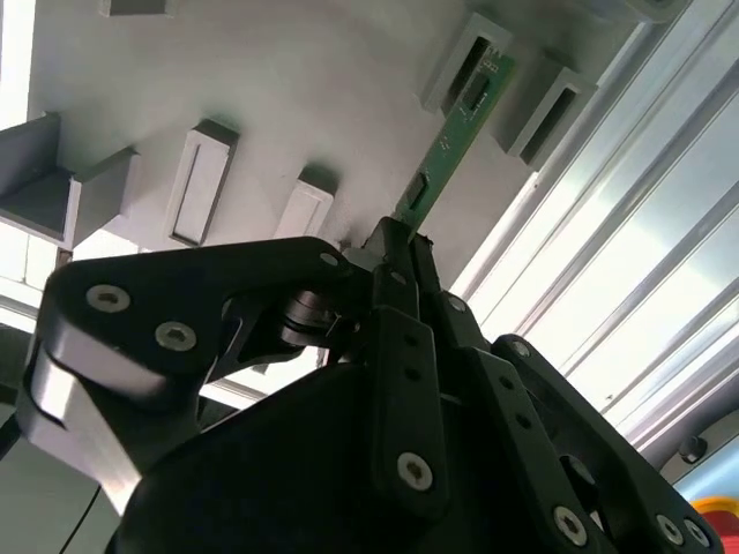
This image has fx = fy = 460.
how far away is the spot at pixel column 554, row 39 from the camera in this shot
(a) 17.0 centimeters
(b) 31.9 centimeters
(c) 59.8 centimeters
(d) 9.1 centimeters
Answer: a
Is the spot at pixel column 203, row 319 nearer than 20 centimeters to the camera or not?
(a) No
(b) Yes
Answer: b
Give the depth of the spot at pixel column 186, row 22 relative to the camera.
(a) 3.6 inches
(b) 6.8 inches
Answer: b
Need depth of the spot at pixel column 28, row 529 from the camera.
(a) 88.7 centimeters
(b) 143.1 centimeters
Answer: b
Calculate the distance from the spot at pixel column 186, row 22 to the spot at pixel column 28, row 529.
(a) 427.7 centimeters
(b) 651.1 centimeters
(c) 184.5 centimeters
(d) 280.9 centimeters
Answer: c
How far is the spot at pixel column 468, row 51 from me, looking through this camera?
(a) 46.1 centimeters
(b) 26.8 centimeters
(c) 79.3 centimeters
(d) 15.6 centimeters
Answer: d
